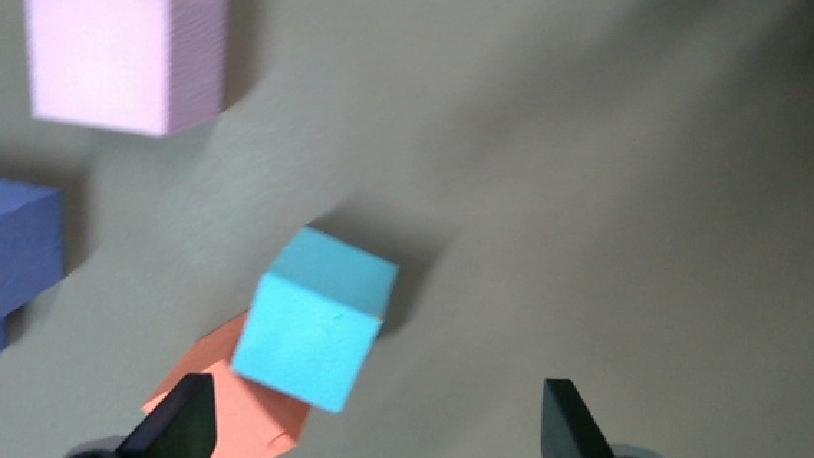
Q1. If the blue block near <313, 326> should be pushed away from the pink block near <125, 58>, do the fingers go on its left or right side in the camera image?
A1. left

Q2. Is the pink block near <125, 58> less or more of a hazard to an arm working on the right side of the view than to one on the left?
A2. less

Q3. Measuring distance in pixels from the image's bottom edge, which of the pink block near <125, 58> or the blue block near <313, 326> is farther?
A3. the pink block

